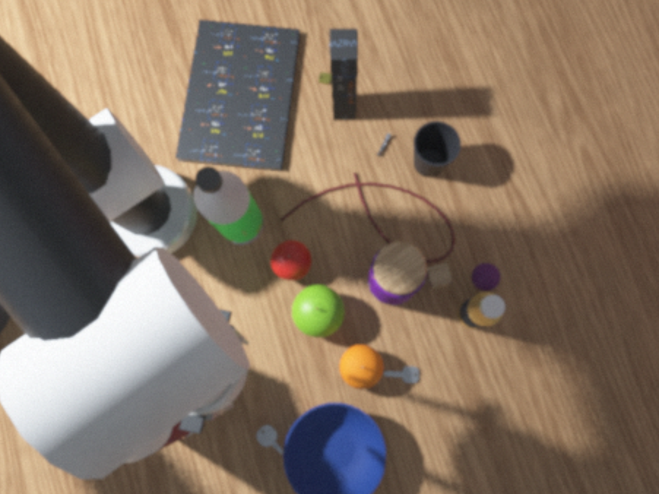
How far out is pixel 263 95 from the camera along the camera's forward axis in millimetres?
853

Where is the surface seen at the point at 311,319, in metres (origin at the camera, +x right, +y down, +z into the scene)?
(-0.024, 0.101, 0.720)

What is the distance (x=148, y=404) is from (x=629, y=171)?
0.807 metres

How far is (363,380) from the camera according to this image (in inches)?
28.14

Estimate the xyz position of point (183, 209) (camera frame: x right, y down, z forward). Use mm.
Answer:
(-219, -56, 795)

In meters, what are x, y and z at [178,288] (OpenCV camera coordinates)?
(-0.096, 0.027, 0.335)

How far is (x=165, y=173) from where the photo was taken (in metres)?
0.808

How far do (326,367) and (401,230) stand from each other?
241mm

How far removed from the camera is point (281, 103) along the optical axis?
0.849 meters

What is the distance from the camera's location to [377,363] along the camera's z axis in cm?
72.2

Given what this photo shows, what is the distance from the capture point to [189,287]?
1.216 ft

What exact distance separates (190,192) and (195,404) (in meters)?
0.521

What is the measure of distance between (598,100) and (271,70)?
0.544 m

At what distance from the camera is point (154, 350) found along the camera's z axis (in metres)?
0.316

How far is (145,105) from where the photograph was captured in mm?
871

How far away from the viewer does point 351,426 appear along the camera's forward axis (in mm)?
746
